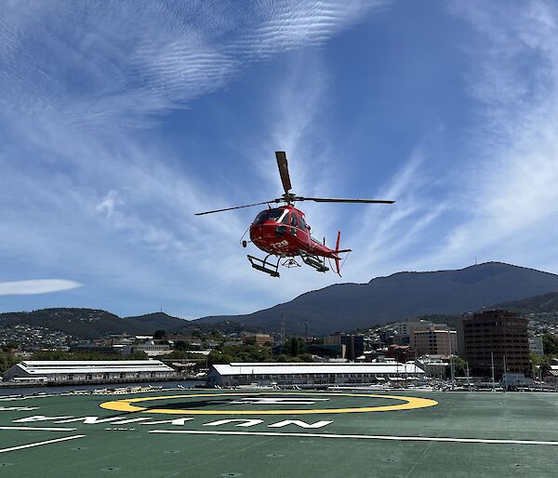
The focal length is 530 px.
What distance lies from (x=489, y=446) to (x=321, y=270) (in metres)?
25.4

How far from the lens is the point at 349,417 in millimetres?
37156

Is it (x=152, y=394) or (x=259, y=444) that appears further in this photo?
(x=152, y=394)

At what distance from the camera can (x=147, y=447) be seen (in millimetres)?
23562

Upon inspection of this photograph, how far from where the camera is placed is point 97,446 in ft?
78.9

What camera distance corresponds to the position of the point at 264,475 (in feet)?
57.9

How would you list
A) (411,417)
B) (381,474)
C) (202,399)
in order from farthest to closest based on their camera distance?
(202,399)
(411,417)
(381,474)

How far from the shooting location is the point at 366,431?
29.2 meters

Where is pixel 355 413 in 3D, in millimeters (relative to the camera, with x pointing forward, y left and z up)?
(40406, -5902, -13414)

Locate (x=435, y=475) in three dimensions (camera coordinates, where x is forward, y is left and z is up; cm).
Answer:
(1747, -521, -787)

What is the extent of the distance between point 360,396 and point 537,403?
1966 cm

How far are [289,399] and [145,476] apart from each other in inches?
1621

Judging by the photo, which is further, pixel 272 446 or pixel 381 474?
pixel 272 446

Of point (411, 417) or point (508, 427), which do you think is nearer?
point (508, 427)

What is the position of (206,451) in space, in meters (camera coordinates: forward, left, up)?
(22.36, 3.07, -9.05)

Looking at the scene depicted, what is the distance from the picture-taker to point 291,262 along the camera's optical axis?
147ft

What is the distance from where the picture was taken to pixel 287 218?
1607 inches

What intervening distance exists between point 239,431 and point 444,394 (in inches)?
1760

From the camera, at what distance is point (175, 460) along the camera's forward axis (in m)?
20.2

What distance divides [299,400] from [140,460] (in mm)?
37167

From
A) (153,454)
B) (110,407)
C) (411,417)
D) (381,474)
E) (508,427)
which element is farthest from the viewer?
(110,407)

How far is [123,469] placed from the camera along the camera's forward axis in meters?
18.8

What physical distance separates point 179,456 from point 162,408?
24308 millimetres
